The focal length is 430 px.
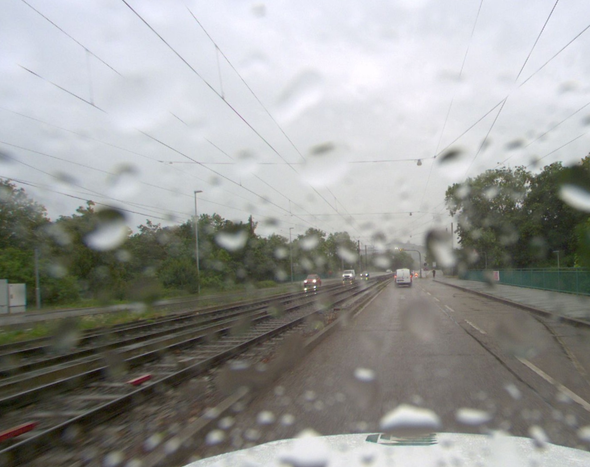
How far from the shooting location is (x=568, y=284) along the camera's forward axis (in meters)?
18.9

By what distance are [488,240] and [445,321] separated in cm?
4260

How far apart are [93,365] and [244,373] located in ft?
10.5

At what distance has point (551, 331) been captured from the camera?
945 cm

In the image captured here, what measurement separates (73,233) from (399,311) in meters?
37.5

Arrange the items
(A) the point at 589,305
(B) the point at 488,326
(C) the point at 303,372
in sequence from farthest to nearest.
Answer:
1. (A) the point at 589,305
2. (B) the point at 488,326
3. (C) the point at 303,372

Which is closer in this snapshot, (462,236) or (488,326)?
(488,326)

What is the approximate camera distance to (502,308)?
613 inches

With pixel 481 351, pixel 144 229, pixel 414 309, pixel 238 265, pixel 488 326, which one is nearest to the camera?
pixel 481 351

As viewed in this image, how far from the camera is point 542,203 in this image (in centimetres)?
5664

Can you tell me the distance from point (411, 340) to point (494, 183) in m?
64.4

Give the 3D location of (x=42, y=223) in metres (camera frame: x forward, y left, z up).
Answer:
(56.89, 27.17, 0.80)

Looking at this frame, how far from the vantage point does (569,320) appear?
11024mm

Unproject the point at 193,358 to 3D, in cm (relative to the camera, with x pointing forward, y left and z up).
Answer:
(799, 166, -217)

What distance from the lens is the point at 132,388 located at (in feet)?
22.3

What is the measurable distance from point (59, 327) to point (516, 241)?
55.3 m

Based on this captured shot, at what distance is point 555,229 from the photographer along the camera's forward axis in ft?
179

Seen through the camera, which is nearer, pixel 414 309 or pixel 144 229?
pixel 414 309

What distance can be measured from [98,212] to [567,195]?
2282 inches

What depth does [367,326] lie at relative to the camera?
11683 mm

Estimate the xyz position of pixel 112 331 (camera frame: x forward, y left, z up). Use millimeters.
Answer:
(14373, 5214, -2947)

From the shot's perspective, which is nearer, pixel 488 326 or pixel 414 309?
pixel 488 326

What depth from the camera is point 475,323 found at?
11.4m
